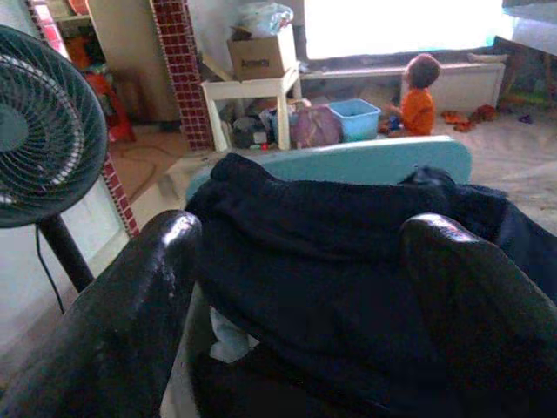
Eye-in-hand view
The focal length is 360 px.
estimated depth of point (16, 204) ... 0.51 m
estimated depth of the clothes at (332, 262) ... 0.24 m
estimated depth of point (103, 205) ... 1.27 m
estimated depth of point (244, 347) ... 0.25 m
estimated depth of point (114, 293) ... 0.06 m
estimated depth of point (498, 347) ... 0.06 m
